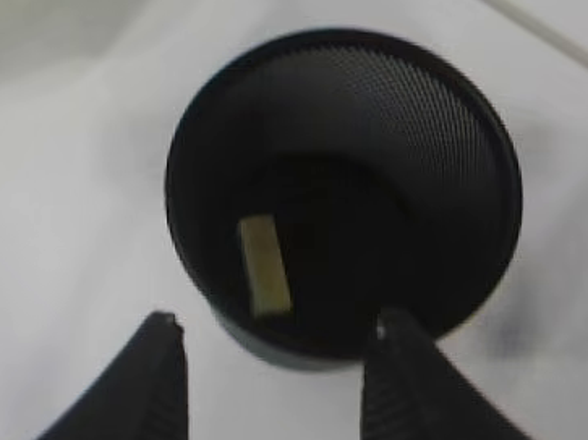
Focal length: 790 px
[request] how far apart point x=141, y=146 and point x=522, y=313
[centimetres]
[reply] 14.9 cm
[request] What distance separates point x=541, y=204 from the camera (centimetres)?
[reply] 29.2 cm
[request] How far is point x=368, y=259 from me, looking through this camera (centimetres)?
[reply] 27.8 cm
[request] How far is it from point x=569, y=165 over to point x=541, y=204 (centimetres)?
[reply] 1.9 cm
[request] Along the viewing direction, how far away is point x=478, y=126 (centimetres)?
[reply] 19.7 cm
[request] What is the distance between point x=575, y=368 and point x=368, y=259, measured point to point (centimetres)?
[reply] 7.9 cm
